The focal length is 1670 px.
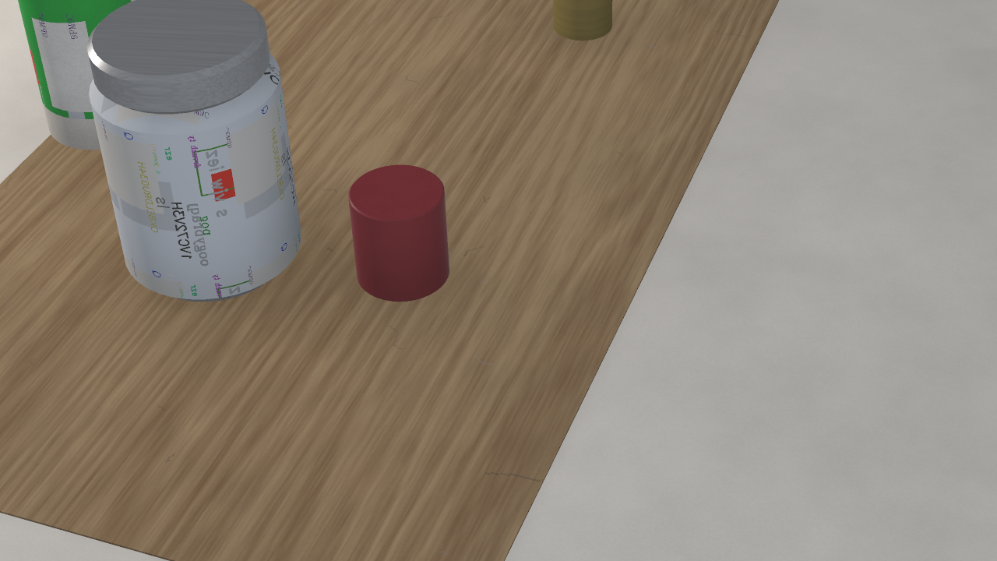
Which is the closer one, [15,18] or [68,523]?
[68,523]

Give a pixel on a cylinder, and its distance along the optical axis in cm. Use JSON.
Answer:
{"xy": [399, 232], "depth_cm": 58.2}

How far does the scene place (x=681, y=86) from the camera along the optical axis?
0.71 meters

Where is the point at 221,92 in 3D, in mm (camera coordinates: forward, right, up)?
(552, -92, 62)

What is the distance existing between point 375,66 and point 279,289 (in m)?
0.15

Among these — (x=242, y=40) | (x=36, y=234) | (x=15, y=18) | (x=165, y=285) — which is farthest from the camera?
(x=15, y=18)

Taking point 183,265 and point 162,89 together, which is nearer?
point 162,89

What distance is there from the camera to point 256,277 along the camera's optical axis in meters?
0.60

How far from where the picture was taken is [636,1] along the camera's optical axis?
2.510ft

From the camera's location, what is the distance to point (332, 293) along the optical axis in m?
0.61

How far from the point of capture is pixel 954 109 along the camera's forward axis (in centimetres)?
68.9

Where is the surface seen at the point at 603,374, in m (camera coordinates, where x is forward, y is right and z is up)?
(0.569, 0.036, -0.032)

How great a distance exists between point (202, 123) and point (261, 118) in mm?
22

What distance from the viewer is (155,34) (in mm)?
564

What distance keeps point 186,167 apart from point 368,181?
68 millimetres

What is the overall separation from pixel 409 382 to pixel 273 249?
7.5 centimetres

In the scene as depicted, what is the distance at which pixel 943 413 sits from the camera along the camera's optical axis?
0.55 meters

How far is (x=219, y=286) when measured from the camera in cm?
59.4
